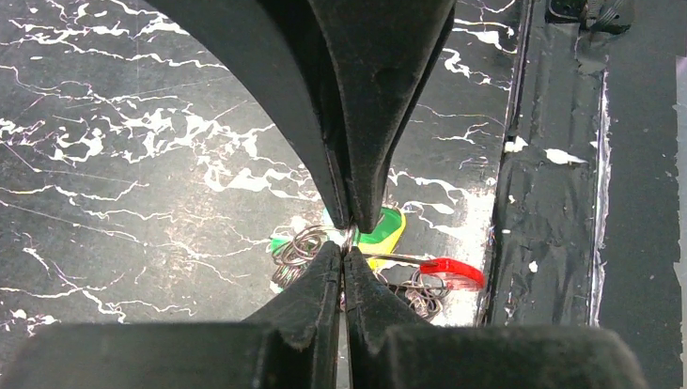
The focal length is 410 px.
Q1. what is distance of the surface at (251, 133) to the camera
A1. 324 mm.

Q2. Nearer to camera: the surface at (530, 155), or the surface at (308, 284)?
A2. The surface at (308, 284).

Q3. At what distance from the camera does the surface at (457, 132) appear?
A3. 316 mm.

